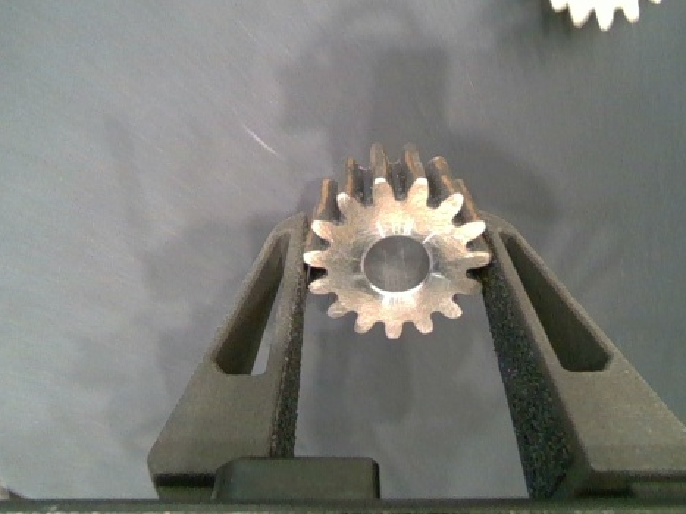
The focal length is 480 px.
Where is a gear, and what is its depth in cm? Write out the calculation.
Location: (390, 250)
Opposite edges: (314, 219), (481, 267)
Size in pixels = sqrt((481 - 314)^2 + (267 - 219)^2) = 174 px
Actual size ≈ 3.8 cm
Depth = focal length * actual size / size in pixels = 480 * 3.8 / 174 = 10.5 cm
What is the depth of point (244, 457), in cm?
6.5
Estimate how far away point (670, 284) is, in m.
0.185
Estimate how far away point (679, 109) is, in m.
0.162
